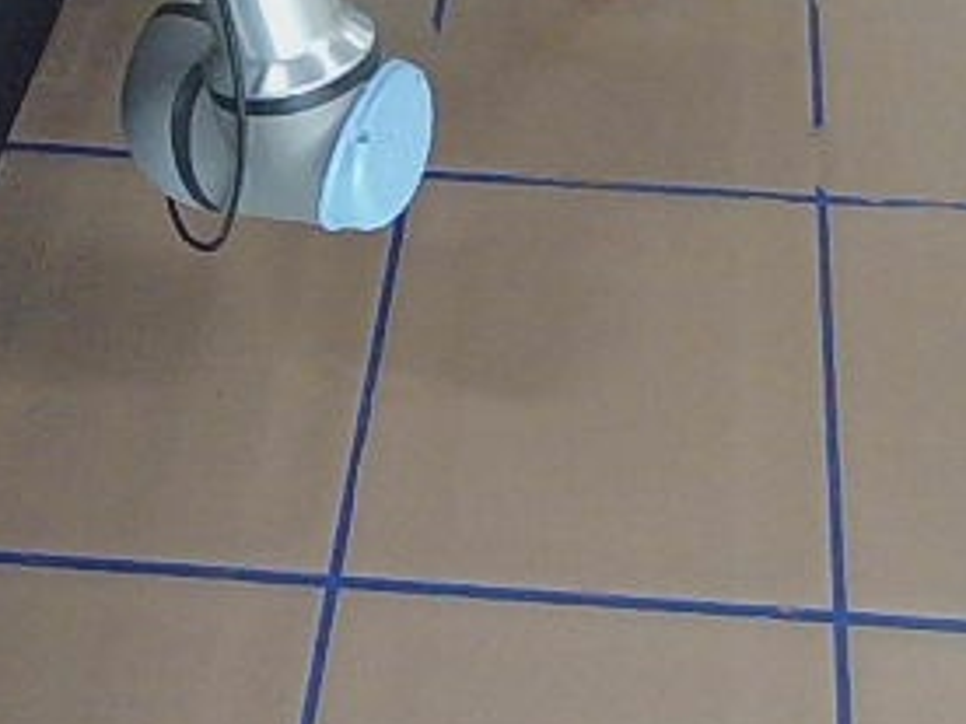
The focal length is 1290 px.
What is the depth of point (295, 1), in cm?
78.7
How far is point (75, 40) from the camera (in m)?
1.356
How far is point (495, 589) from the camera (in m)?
1.024
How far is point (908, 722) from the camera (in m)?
0.964
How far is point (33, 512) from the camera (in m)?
1.061
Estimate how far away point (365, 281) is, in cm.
118.9
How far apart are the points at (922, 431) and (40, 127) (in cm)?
89.6
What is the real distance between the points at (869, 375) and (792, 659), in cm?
26.1
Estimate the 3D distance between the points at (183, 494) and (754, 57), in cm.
70.4
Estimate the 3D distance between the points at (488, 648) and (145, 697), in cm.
26.0
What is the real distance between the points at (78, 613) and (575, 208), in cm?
55.0
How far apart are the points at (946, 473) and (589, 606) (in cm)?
32.0
